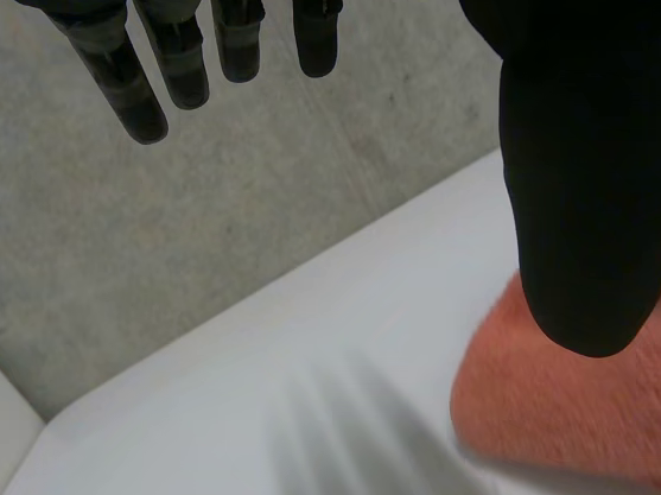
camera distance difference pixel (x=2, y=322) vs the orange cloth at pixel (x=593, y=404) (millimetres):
420
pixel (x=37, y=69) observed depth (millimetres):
583
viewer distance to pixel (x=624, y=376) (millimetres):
203
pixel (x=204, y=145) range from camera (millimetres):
648
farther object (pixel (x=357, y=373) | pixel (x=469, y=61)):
pixel (x=469, y=61)
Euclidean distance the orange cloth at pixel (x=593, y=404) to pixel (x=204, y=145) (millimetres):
573
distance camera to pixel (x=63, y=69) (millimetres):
590
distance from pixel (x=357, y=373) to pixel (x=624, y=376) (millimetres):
185
